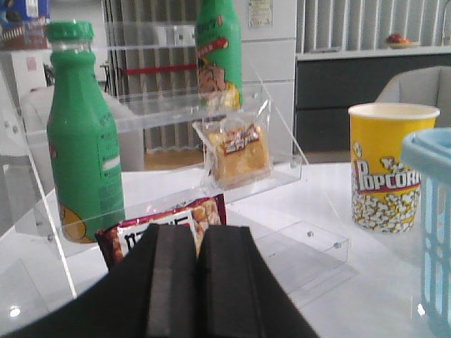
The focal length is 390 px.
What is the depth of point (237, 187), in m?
0.496
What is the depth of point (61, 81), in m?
0.353
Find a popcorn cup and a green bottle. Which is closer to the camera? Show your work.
Popcorn cup: at (385, 185), depth ~ 56.2 cm
Green bottle: at (82, 132), depth ~ 35.5 cm
Compare the depths: 35.5 < 56.2
Closer to the camera: green bottle
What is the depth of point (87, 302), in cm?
7.4
